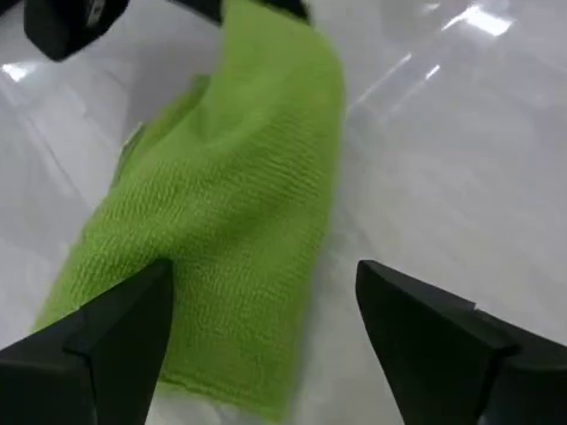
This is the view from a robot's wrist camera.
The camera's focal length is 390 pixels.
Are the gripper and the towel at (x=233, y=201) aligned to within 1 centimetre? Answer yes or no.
No.
